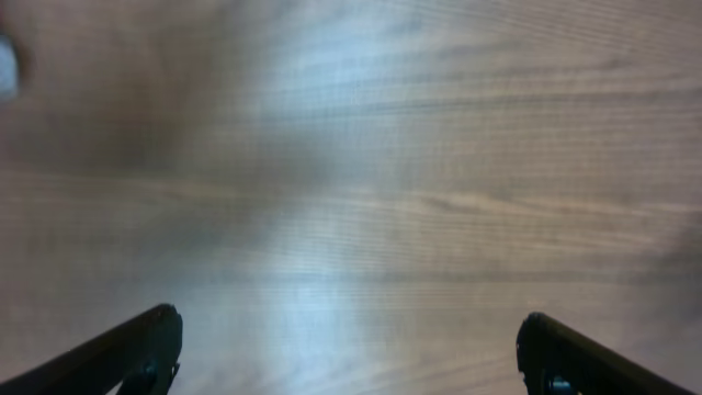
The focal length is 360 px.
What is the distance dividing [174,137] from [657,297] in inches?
19.70

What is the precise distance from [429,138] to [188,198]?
0.18 meters

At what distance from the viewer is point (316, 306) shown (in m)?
0.29

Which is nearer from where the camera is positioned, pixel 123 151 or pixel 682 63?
pixel 123 151

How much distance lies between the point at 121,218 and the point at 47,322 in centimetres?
9.2

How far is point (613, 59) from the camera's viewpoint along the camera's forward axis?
287 mm

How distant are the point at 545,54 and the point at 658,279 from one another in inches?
11.38

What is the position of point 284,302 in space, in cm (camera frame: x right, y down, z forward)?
(-5.3, 8.2, 28.2)

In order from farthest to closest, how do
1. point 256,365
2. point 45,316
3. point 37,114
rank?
point 256,365 → point 45,316 → point 37,114

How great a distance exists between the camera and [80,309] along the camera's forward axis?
0.809 feet

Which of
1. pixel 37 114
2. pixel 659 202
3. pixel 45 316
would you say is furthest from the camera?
pixel 659 202

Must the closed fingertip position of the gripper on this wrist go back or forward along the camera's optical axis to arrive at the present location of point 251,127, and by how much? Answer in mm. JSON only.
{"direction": "forward", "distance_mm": 143}

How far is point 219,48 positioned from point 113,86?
0.07 m

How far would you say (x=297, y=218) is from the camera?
0.26m

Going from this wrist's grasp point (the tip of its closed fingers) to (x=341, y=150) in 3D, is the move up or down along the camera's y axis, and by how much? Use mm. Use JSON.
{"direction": "up", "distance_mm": 68}

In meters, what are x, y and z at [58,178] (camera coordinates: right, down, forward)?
(-0.183, -0.013, 0.219)

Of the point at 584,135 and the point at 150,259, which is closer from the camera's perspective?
the point at 150,259

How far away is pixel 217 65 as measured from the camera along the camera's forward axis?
22.2 cm

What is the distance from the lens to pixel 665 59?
29.8 cm

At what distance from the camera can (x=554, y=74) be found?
10.95 inches

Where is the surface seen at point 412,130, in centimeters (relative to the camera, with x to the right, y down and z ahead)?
(4.5, -5.1, 26.5)

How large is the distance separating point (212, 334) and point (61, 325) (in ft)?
0.33

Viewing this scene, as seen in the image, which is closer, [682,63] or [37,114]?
[37,114]

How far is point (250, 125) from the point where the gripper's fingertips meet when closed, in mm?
177

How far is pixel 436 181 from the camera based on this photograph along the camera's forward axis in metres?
0.28

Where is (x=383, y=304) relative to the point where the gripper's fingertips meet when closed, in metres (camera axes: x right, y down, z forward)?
(0.028, 0.057, 0.210)

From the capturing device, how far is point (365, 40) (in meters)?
0.24
